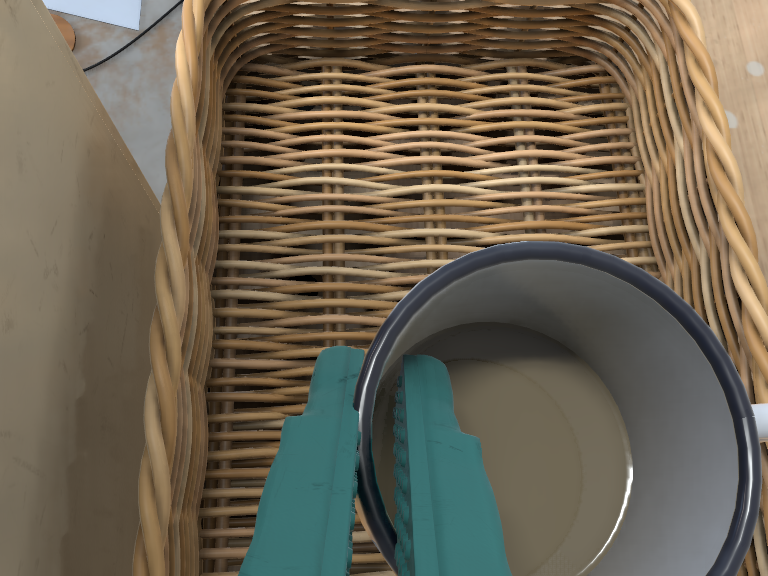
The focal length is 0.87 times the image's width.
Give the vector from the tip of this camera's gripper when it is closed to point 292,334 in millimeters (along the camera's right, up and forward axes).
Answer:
(-45, 0, 172)

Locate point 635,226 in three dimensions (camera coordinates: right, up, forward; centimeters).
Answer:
(13.7, 3.4, 36.5)

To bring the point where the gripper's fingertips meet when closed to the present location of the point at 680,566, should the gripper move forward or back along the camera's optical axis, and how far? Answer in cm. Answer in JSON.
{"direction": "back", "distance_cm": 2.4}

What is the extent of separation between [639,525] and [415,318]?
0.082 m

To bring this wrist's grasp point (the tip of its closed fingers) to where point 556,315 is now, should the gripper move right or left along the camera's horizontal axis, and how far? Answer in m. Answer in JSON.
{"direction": "right", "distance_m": 0.048}

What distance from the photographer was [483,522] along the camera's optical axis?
0.336 feet

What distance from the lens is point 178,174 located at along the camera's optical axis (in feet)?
0.913

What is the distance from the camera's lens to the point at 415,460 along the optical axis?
0.118 meters

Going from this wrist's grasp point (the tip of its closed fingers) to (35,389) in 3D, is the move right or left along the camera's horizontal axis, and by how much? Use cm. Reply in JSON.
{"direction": "left", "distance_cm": 12.6}

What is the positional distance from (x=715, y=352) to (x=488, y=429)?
67 mm

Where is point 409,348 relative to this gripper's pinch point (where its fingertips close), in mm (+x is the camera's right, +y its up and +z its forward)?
(8, 6, 28)

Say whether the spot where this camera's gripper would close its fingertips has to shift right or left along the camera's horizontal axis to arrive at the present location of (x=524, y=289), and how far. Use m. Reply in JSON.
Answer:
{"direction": "right", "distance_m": 0.037}

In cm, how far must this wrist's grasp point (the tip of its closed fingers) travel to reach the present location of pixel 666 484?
7.6

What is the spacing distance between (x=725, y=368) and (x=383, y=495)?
0.301 feet

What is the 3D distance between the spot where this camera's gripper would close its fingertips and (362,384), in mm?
32

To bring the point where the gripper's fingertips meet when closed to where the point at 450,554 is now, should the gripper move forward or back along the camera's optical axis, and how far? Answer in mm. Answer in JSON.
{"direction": "back", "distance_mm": 72}

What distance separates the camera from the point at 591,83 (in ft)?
1.303

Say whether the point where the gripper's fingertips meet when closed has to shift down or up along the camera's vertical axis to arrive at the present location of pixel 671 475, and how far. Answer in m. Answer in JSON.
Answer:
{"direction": "down", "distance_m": 0.023}

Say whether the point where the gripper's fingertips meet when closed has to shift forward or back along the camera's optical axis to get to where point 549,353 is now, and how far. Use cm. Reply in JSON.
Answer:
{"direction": "forward", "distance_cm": 3.0}

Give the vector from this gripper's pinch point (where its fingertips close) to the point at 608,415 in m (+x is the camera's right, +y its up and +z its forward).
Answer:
(0.065, -0.013, 0.025)
